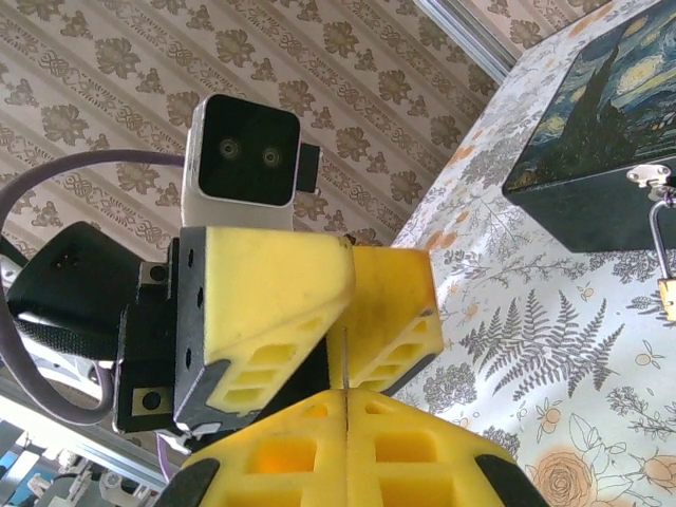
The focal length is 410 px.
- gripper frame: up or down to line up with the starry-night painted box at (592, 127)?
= up
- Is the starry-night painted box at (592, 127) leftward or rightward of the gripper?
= right
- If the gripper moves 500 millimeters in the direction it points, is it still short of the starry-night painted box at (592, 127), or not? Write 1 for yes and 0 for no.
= 0
